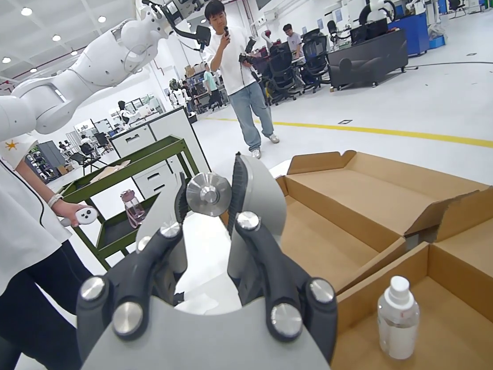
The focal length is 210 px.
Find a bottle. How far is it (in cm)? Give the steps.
Position in the image: (398, 325)
Opposite edges: (377, 317), (419, 317)
Span in the image = 419 - 377 = 42 px
True span: about 3.9 cm
Distance from the camera = focal length * true span / span in the image = 210 * 3.9 / 42 = 19.5 cm
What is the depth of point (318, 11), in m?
4.865
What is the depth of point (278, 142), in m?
2.513
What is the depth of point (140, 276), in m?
0.070
